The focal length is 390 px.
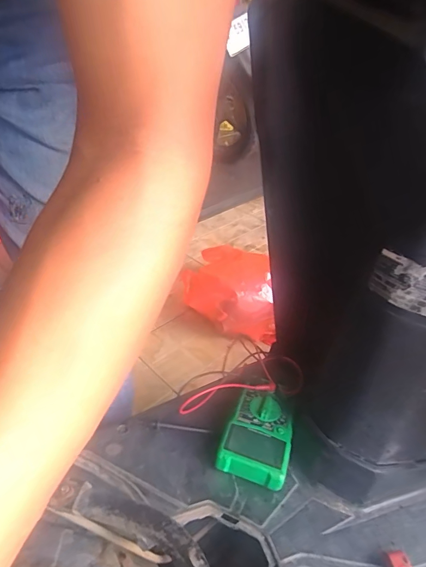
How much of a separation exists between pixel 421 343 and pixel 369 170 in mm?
170

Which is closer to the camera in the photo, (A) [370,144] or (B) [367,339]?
(A) [370,144]

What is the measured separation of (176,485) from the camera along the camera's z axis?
0.423 m

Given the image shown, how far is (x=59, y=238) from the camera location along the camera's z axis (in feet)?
0.545

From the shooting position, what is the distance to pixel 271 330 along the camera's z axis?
1.033 metres

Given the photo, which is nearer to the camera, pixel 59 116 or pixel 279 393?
pixel 59 116

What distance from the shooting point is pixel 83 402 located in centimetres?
16.9

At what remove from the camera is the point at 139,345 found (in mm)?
191

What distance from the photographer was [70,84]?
40.2 centimetres

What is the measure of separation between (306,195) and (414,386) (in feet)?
0.737

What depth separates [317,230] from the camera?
436 millimetres

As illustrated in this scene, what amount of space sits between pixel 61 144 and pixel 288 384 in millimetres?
406

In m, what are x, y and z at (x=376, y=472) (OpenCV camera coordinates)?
(0.174, 0.200, 0.414)

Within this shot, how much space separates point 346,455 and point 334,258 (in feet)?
0.702

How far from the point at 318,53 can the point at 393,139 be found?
0.384 feet

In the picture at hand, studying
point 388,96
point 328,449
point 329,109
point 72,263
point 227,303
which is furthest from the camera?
point 227,303

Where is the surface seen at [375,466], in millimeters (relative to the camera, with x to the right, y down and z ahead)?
(173, 195, 416)

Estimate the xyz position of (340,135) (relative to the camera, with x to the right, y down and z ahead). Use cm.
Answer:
(12.6, -14.6, 38.6)

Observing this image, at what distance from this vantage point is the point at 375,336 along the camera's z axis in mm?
386

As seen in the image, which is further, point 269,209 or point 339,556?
point 269,209

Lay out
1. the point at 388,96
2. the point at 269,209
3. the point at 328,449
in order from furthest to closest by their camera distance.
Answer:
the point at 269,209 > the point at 328,449 > the point at 388,96

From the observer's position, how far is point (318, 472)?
17.51 inches

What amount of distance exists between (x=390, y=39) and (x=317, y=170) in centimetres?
12.9
